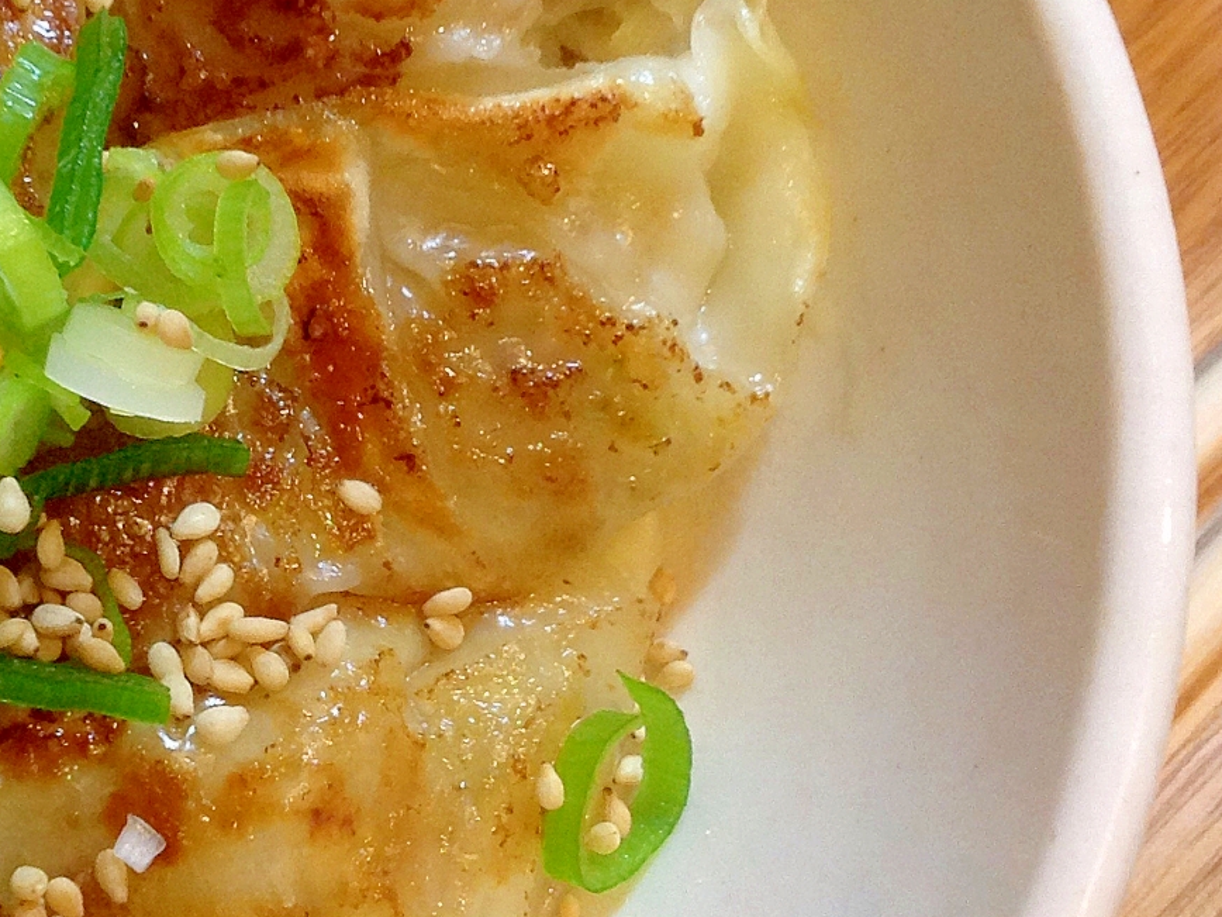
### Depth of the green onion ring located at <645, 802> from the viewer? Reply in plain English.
Close to 16.8 cm.

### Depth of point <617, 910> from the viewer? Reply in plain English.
Close to 17.2 cm.

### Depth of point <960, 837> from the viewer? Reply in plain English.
Close to 15.9 cm.

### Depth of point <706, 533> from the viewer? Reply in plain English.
Close to 18.2 cm.

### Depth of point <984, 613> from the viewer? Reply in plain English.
Close to 16.6 cm.

